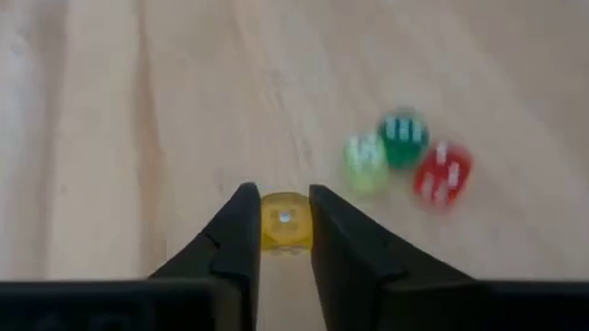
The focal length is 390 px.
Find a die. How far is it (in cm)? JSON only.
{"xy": [444, 170], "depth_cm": 12.5}
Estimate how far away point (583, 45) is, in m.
0.148
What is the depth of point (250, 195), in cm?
9.8
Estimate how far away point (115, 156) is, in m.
0.165
